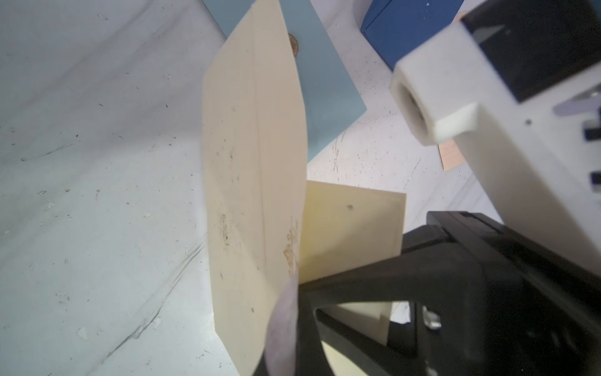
Query: distance camera the spot at pixel <117, 294>
Use metres.
Result: 0.189 m
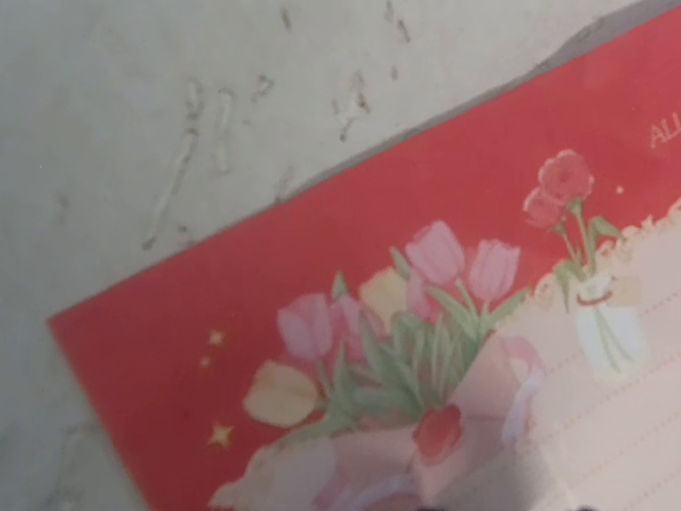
Query: distance camera the spot at pixel <306, 291>
Use metres.
Result: 0.096 m
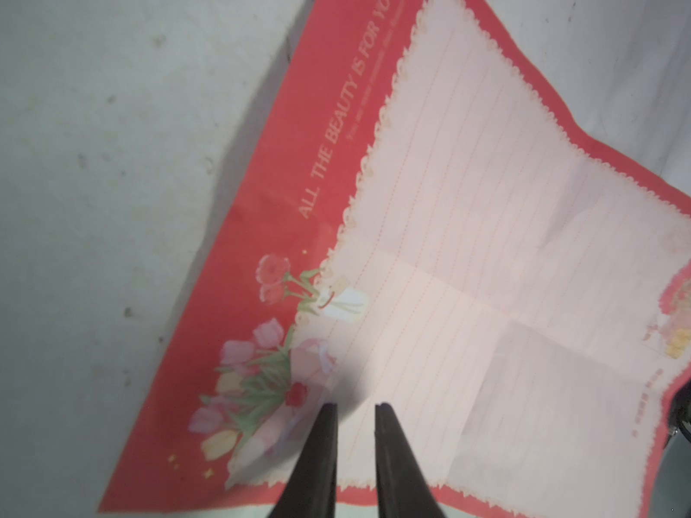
Query: distance camera the spot at pixel <404, 300>
Use metres.
Result: 0.099 m
